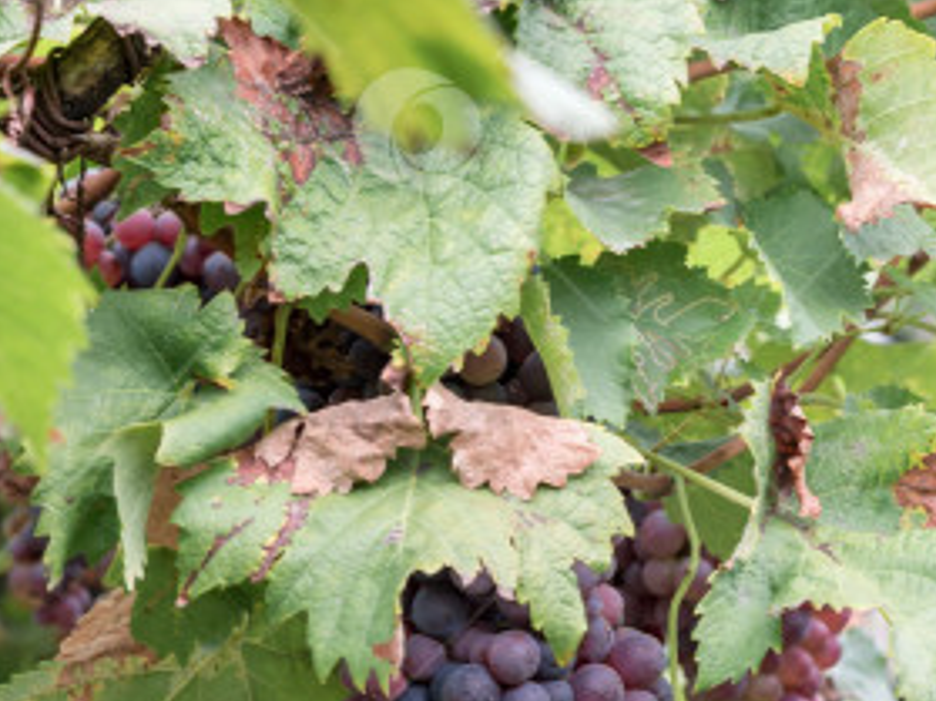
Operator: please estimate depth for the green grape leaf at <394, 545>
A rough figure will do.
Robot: 89 cm
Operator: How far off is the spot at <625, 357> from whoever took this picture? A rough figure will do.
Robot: 95 cm
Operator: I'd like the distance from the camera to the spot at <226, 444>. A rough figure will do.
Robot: 91 cm
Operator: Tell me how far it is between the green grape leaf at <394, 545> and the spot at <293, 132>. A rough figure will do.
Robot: 12 cm
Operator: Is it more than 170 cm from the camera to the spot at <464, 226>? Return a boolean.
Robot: false
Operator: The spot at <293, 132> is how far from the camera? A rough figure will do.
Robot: 92 cm
